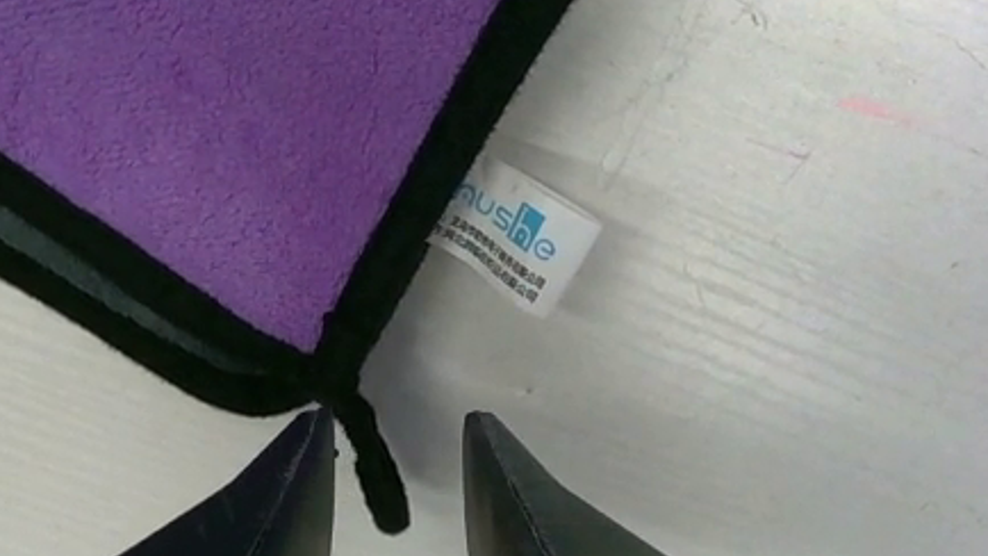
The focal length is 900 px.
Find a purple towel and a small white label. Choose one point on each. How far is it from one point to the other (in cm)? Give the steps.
Purple towel: at (176, 37), depth ≈ 16.5 cm
Small white label: at (527, 238), depth ≈ 17.4 cm
Gap across the image ≈ 7.5 cm
Depth gap = 17.4 - 16.5 = 0.9 cm
Total distance = sqrt(gap across the image^2 + depth gap^2) = sqrt(7.5^2 + 0.9^2) = 7.6 cm
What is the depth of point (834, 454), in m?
0.182
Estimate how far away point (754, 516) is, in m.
0.189
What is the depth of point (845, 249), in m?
0.167
